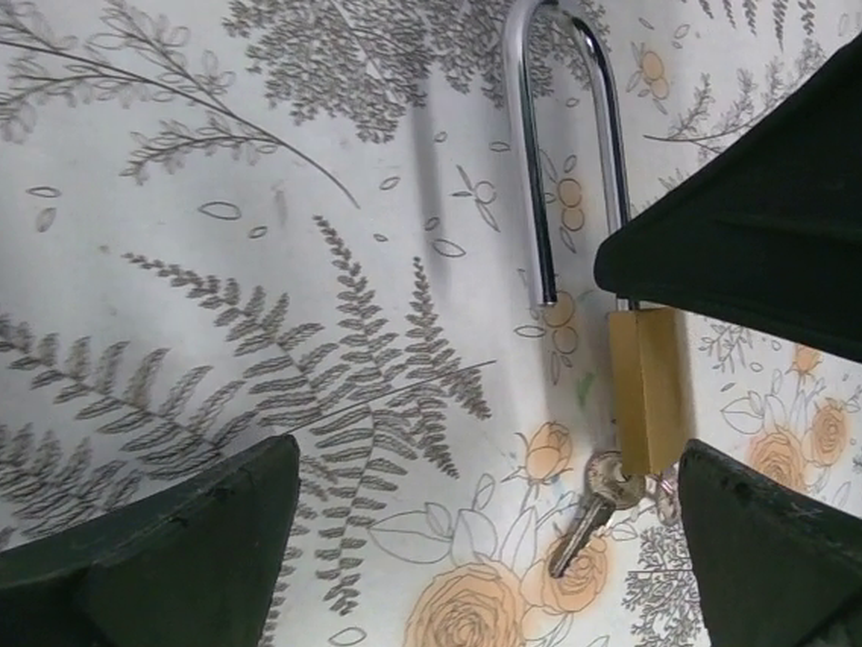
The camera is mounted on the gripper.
Question: The padlock seen at x=651, y=413 is on the left or the right of the end effector?
Answer: right

Question: How far is the padlock seen at x=651, y=413 beyond where the jaws currently end, along the gripper axis in cm? A rough figure will do.
Answer: It's 3cm.

